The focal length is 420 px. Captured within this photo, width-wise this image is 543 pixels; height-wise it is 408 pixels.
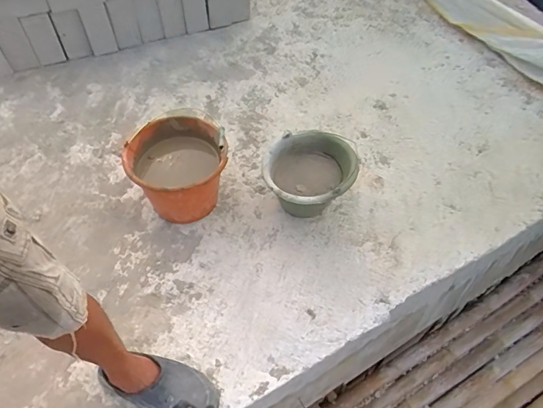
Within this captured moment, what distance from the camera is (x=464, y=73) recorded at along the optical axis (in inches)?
62.79

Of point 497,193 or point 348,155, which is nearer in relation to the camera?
point 348,155

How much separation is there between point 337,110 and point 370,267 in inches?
24.11

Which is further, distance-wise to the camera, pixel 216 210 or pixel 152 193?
pixel 216 210

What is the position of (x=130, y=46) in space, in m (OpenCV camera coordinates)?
(-0.574, -0.642, 1.694)

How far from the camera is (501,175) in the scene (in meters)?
1.312

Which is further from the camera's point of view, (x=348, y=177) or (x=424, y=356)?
(x=424, y=356)

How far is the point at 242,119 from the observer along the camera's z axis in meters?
1.464

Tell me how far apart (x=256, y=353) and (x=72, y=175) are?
2.560 ft

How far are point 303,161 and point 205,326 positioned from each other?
52.9cm

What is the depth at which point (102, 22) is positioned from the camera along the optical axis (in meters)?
1.581

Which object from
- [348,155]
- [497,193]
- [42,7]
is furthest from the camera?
[42,7]

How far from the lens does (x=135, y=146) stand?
114.3 cm

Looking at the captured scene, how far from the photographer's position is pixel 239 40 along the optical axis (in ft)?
5.664

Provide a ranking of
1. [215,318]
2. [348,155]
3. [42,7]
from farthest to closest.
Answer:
[42,7] > [348,155] > [215,318]

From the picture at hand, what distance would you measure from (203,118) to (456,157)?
2.695 feet

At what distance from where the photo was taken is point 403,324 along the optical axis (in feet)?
4.041

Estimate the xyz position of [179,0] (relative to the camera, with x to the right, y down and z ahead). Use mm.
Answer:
(-367, -812, 1661)

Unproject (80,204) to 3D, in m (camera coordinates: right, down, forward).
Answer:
(-0.554, 0.003, 1.206)

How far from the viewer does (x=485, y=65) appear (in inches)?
64.54

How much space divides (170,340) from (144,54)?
117.9 centimetres

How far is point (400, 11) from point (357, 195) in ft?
3.533

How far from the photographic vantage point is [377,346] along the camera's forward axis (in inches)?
49.64
